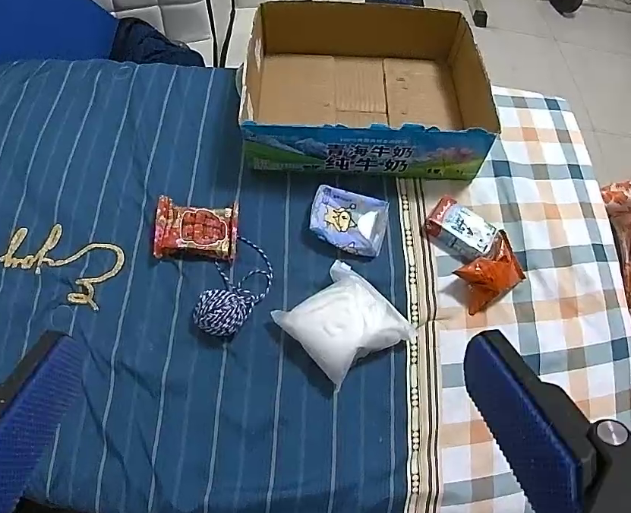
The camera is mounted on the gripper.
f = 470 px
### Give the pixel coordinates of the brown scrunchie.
I don't see the brown scrunchie anywhere in the frame.

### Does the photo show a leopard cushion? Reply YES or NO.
NO

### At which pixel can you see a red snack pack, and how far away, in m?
(x=194, y=228), 0.514 metres

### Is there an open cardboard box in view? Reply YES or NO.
YES

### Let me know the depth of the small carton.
The depth is 0.542 metres.

